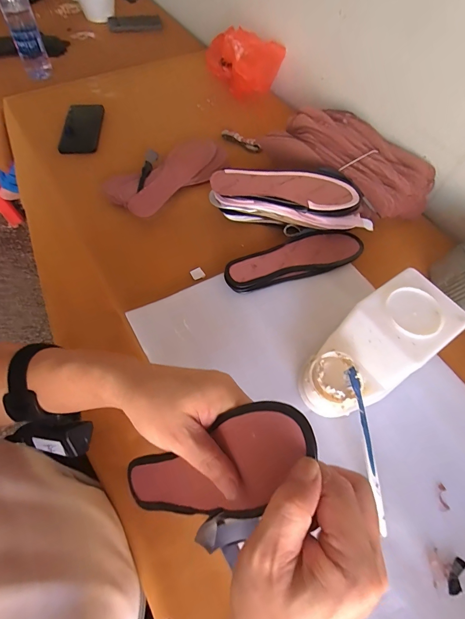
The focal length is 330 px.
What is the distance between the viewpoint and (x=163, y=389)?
272mm

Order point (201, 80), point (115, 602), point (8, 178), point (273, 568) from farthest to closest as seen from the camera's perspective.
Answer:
point (8, 178)
point (201, 80)
point (115, 602)
point (273, 568)

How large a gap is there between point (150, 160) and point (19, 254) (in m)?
0.999

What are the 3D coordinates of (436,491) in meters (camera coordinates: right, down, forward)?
(0.247, 0.221, 0.405)

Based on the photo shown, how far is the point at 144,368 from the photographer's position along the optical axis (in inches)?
11.34

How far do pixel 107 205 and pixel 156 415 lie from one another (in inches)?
18.98

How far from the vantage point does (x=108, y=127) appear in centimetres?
79.1

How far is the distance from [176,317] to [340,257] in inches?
11.63

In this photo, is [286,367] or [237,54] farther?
[237,54]

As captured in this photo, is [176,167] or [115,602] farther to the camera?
[176,167]

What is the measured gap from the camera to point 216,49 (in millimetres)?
756

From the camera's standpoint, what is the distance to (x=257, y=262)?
1.790 ft

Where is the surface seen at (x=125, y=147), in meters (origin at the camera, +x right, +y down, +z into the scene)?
(-0.264, -0.402, 0.824)

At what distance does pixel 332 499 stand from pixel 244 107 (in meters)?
0.867

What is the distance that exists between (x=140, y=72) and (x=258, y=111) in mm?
293

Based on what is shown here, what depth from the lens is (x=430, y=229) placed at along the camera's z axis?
62.7cm

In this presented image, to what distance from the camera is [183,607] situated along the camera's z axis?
1.278ft

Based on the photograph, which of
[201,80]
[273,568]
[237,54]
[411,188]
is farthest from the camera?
[201,80]

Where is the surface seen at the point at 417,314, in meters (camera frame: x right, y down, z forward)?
(0.220, 0.006, 0.396)

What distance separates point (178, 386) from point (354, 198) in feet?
1.452

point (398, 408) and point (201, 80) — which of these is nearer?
point (398, 408)

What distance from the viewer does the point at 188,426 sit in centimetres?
26.2

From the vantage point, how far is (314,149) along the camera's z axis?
0.612 meters
